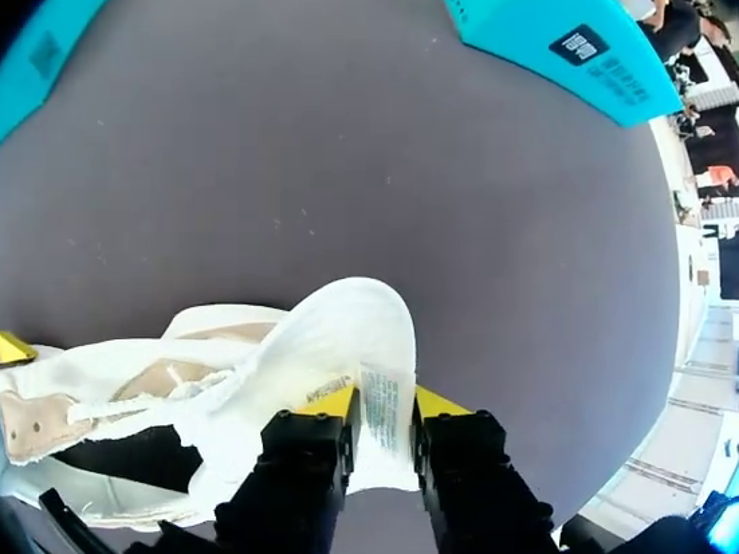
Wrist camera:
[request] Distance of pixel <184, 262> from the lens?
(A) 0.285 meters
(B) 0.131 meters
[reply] B
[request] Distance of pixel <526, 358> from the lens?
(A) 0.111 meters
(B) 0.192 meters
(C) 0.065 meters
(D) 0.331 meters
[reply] B
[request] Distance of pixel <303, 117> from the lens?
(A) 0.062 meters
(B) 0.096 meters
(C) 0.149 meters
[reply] C
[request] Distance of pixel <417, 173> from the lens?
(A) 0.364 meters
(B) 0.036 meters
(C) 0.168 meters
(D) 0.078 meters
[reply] C
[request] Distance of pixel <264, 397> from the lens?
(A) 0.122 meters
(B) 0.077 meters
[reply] A
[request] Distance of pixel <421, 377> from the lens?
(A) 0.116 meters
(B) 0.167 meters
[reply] B
